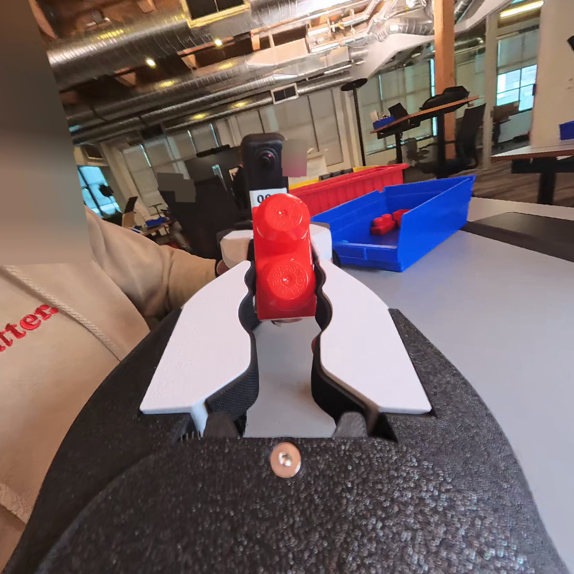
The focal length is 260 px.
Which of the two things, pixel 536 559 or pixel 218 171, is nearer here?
pixel 536 559

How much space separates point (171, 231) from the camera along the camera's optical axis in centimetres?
415.7

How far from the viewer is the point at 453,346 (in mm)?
268

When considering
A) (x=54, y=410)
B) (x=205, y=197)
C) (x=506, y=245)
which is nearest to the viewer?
(x=54, y=410)

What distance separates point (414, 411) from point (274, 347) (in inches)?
11.42

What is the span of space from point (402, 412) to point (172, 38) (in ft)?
13.76

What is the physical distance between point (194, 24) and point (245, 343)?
12.700 ft

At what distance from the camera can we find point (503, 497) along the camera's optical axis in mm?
49

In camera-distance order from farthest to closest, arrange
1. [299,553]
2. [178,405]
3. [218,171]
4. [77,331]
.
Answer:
[218,171] → [77,331] → [178,405] → [299,553]

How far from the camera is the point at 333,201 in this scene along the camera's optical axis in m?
0.88

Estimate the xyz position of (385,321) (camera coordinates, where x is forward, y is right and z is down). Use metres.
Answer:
(0.089, 0.034, 0.012)

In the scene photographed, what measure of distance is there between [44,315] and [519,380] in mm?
409

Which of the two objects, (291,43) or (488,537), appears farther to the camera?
(291,43)

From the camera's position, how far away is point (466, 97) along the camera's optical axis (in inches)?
106.47

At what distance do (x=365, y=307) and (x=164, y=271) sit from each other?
0.39 m

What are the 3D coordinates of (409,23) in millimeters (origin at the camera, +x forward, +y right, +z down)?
(4089, 2005, -4310)

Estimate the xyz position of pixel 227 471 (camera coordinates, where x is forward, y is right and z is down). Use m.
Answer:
(0.049, -0.011, 0.034)

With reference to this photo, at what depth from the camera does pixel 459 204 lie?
0.51m

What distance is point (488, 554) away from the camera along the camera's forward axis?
0.04m

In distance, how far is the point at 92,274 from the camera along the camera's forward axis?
11.78 inches

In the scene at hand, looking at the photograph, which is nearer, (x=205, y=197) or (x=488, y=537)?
(x=488, y=537)

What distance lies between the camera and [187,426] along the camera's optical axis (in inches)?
2.42

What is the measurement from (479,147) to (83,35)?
631.9cm
